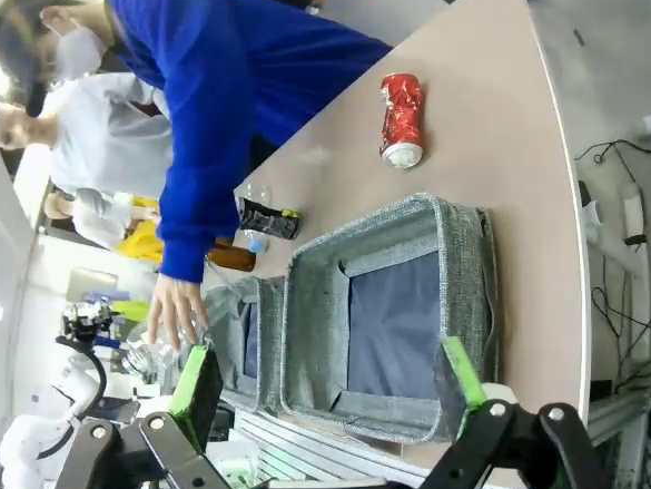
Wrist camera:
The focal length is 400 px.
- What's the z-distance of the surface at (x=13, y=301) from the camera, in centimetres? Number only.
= 395.8
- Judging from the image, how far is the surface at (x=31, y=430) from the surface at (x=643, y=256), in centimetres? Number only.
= 159.9
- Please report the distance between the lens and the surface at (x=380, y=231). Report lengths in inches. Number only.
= 17.7
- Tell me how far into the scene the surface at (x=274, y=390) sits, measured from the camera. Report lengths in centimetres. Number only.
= 58.9
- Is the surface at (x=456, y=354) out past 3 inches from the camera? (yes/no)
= yes
